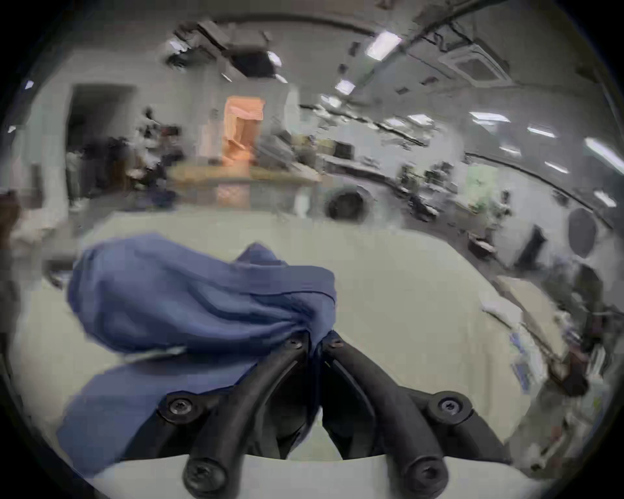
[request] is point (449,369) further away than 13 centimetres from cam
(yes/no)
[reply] yes
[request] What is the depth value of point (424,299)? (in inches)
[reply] 21.4 inches
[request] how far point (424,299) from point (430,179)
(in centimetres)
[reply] 432.0 centimetres
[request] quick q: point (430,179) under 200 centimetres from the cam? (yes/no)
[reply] no
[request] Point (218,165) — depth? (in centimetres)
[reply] 97.0 centimetres
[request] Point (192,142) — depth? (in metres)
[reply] 4.147 metres
